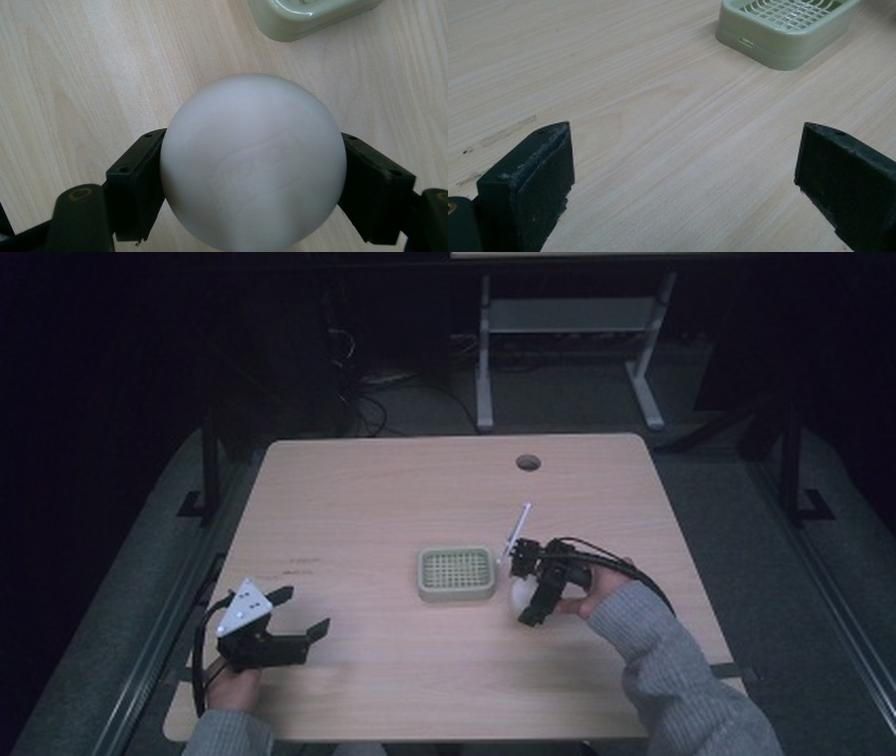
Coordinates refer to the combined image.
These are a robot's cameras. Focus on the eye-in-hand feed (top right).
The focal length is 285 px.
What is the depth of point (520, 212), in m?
0.063
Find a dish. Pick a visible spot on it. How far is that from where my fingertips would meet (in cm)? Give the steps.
Where the fingertips would meet: at (684, 138), depth ≈ 11.4 cm
Dish: at (789, 17), depth ≈ 27.1 cm
Forward = object depth - fingertip depth = 27.1 - 11.4 = 15.7 cm
Right of the fingertips ≈ 11.4 cm
Down from the fingertips ≈ -10.5 cm
Total distance = sqrt(forward^2 + right^2 + down^2) = sqrt(15.7^2 + 11.4^2 + (-10.5)^2) = 22.1 cm
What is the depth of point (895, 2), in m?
0.322
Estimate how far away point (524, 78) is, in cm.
24.2
